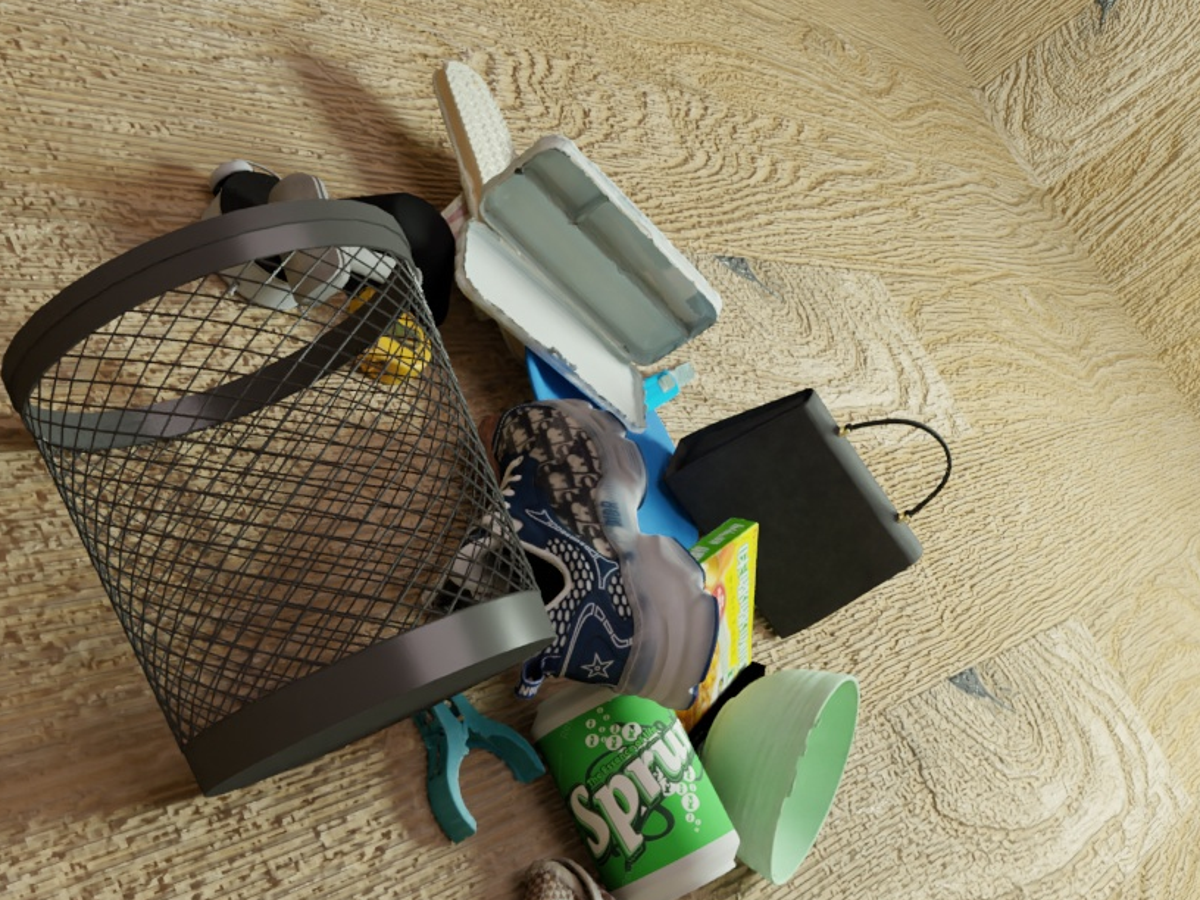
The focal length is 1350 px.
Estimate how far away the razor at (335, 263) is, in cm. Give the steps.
Edges: (282, 263), (414, 263)
True span parallel to the image plane ≈ 8.9 cm
Span in the image = 414 − 282 = 132 px
Distance from the camera = focal length × true span / span in the image = 1350 × 8.9 / 132 = 91.0 cm
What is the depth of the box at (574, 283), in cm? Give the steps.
Edges: (484, 182), (668, 355)
True span parallel to the image plane ≈ 19.1 cm
Span in the image = √((668 − 484)² + (355 − 182)²) = 253 px
Distance from the camera = focal length × true span / span in the image = 1350 × 19.1 / 253 = 101.9 cm
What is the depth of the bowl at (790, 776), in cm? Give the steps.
Edges: (829, 671), (760, 876)
True span parallel to the image plane ≈ 15.0 cm
Span in the image = √((829 − 760)² + (876 − 671)²) = 216 px
Distance from the camera = focal length × true span / span in the image = 1350 × 15.0 / 216 = 93.8 cm
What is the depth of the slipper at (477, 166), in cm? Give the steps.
Edges: (482, 78), (507, 346)
True span parallel to the image plane ≈ 21.9 cm
Span in the image = √((507 − 482)² + (346 − 78)²) = 269 px
Distance from the camera = focal length × true span / span in the image = 1350 × 21.9 / 269 = 109.9 cm
